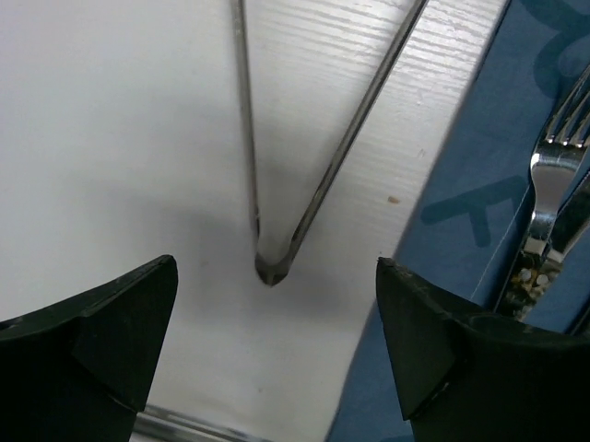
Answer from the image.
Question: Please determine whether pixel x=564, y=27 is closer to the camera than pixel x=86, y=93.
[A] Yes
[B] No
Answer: A

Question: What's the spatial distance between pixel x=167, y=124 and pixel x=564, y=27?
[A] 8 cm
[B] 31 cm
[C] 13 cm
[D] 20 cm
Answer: D

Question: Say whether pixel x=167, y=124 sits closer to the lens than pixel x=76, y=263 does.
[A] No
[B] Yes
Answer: B

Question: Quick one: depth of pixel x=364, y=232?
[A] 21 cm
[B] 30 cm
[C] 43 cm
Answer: A

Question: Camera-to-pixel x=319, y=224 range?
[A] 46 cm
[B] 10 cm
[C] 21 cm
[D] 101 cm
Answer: C

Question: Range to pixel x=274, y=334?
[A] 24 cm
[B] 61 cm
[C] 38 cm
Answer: A

